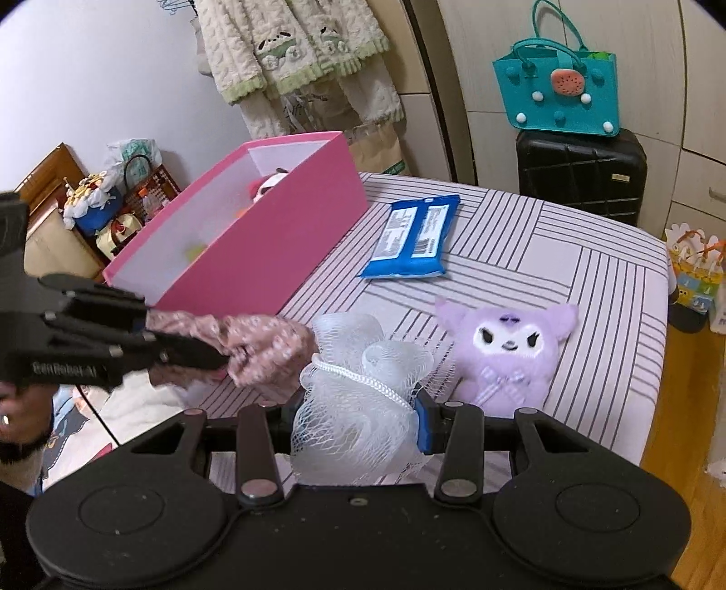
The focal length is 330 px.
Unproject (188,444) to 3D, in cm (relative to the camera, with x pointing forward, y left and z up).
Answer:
(7.1, 4.1, -3.1)

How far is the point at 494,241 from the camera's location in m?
0.32

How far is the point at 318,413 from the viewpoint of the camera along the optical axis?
10.8 centimetres

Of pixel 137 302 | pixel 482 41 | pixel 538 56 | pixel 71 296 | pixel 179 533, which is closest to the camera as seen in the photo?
pixel 179 533

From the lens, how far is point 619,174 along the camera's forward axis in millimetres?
567

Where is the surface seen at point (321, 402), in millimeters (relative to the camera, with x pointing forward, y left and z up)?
(112, 12, -30)

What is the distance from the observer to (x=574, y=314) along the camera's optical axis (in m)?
0.21

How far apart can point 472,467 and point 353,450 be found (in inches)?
1.93

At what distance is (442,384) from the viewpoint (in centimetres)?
24.4

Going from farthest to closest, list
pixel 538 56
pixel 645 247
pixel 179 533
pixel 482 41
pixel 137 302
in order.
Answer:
pixel 482 41, pixel 538 56, pixel 645 247, pixel 137 302, pixel 179 533

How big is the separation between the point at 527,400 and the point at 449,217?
0.21 m

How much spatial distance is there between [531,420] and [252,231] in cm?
27.7

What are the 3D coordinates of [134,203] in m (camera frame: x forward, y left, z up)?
(1.073, 0.883, 0.442)

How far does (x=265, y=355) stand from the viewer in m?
0.18

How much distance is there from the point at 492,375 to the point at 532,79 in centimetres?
75.7

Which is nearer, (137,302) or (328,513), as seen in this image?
(328,513)

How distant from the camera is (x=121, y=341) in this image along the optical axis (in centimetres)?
14.1

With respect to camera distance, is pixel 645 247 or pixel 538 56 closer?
pixel 645 247

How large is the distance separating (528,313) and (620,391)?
0.10 meters

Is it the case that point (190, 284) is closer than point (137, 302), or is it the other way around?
point (137, 302)

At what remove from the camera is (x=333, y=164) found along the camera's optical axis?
1.141 feet

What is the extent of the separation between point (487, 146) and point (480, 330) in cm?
99.0

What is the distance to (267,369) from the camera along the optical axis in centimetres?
17.4
